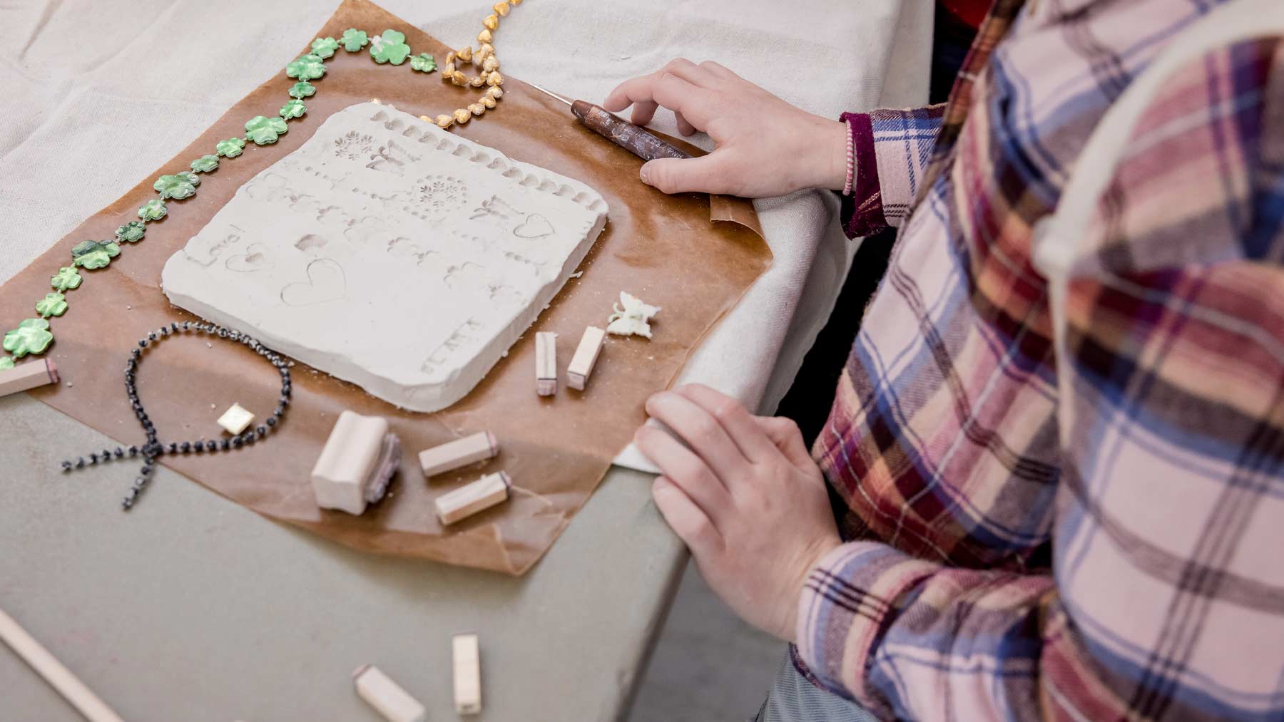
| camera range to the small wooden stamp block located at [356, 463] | 54cm |
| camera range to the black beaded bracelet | 57cm |
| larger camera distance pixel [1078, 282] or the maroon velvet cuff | the maroon velvet cuff |
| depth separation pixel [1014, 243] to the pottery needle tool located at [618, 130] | 25cm |
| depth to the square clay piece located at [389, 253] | 63cm |
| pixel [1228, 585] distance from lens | 41cm |
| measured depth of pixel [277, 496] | 55cm |
